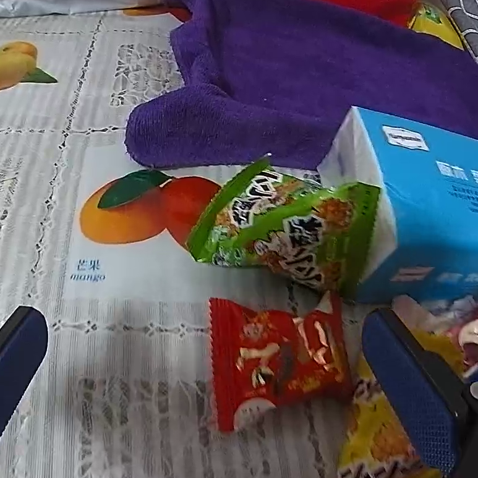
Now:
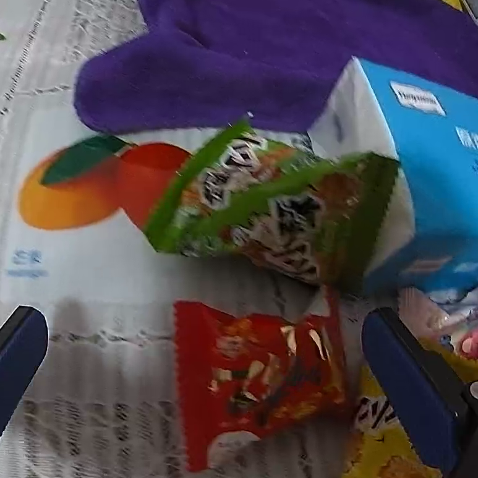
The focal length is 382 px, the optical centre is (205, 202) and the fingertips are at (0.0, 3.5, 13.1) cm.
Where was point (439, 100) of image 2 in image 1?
[424, 138]
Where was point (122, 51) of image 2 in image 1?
[162, 101]
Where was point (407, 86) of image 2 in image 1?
[397, 128]
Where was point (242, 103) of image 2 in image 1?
[262, 144]
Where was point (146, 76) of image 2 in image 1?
[183, 122]
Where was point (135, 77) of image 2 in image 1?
[174, 123]
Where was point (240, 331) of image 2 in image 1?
[261, 320]
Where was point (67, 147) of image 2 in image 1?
[119, 178]
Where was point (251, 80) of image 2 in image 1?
[269, 125]
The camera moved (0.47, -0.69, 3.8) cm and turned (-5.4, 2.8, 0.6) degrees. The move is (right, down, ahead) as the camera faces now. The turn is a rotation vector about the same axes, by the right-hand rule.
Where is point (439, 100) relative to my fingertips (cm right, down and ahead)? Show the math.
Same point in image 1: (424, 138)
Lens distortion: too large to triangulate
Depth by eye ≈ 14.2 cm
Right of the camera ≈ 10.4 cm
Down from the camera ≈ -4.5 cm
From the fingertips = (right, down, depth) − fingertips = (10.4, -4.5, 14.2) − (0.0, 3.5, 13.1) = (10.4, -8.0, 1.1) cm
Between the fingers? no
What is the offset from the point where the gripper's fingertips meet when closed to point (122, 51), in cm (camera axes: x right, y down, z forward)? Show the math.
Same point in image 1: (162, 101)
Lens distortion: too large to triangulate
Depth by eye ≈ 15.2 cm
Right of the camera ≈ -3.6 cm
Down from the camera ≈ -6.5 cm
From the fingertips = (right, down, depth) − fingertips = (-3.6, -6.5, 15.2) − (0.0, 3.5, 13.1) = (-3.6, -10.0, 2.1) cm
Between the fingers? no
